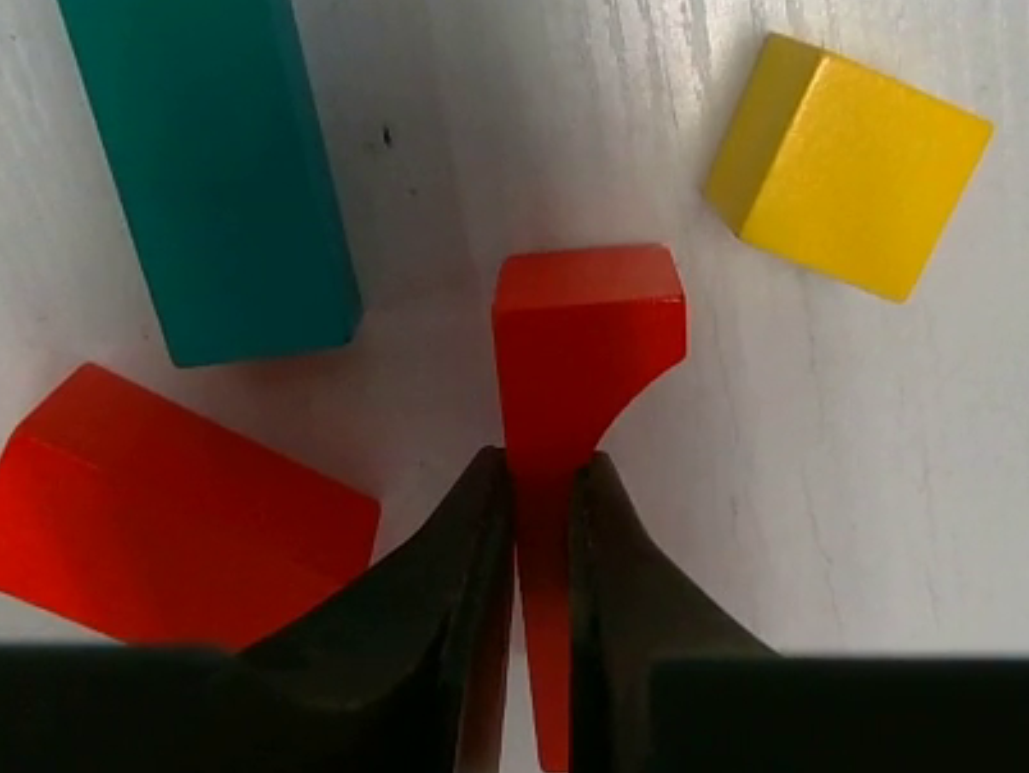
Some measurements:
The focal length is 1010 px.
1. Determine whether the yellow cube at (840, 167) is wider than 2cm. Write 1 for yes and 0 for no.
1
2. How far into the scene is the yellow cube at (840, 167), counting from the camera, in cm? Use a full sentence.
The yellow cube at (840, 167) lies at roughly 12.3cm from the camera.
